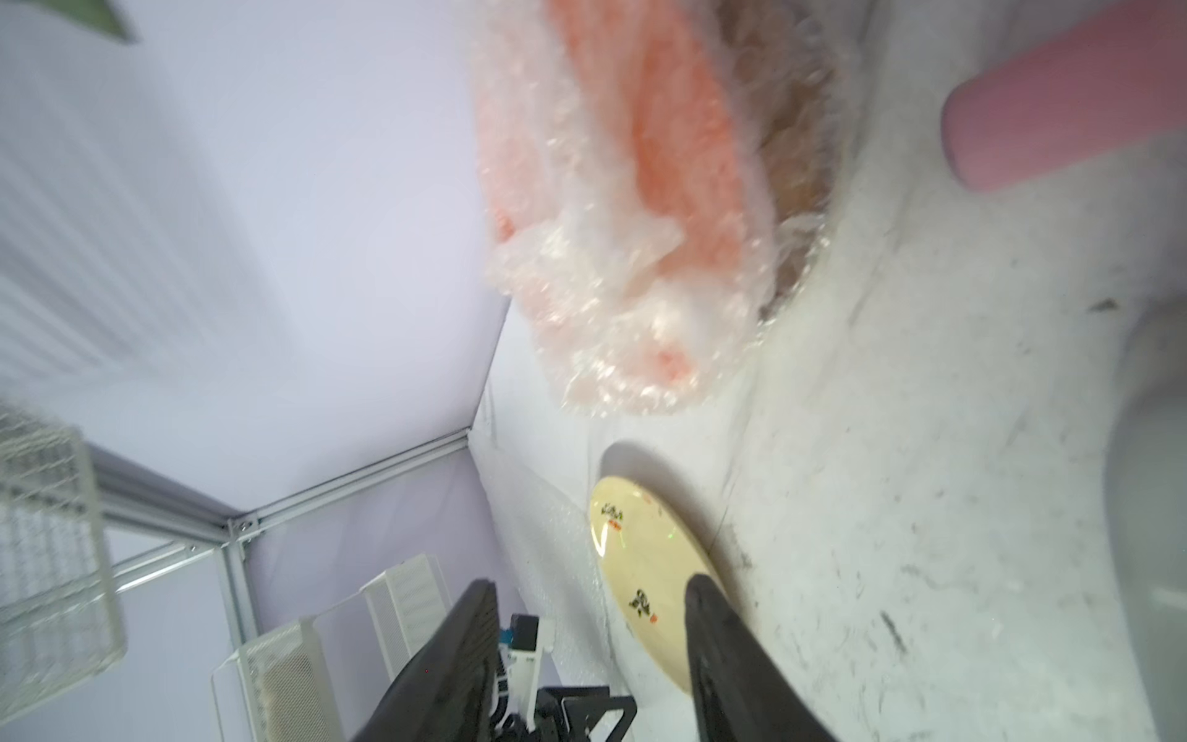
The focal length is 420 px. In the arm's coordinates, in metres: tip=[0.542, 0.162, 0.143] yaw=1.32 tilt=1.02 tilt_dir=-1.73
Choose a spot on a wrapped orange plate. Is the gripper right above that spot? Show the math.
Wrapped orange plate: at (681, 128)
Spot straight below the gripper: (879, 418)
Offset right in the image ≈ -0.050 m
Offset up in the image ≈ 0.086 m
Image right, in the arm's axes = (cos(yaw), sin(yaw)) = (cos(1.32), sin(1.32)) = (0.248, 0.969)
Image up, in the arm's axes = (-sin(yaw), cos(yaw)) = (-0.969, 0.248)
Move = offset right × image right + offset up × image up = -0.050 × (0.248, 0.969) + 0.086 × (-0.969, 0.248) = (-0.096, -0.027) m
Goal = tip + move = (0.542, 0.162) + (-0.096, -0.027) = (0.446, 0.135) m
Distance to move = √((-0.096)² + (-0.027)²) = 0.100 m
Lined up (within 0.02 m)? 0.100 ≥ 0.02, so no
